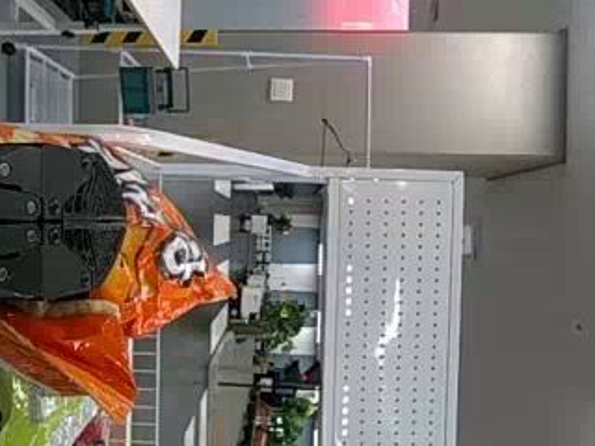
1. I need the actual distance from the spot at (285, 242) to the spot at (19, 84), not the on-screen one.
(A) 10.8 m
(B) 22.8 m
A
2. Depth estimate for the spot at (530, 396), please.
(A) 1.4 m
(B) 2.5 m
B
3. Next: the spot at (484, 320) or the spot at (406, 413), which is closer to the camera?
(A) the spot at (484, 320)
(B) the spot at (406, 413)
B
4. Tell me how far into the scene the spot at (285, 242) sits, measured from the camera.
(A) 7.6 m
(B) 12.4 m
B
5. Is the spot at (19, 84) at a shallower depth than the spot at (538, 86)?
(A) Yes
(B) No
A
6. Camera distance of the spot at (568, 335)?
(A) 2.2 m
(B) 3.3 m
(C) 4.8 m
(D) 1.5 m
A
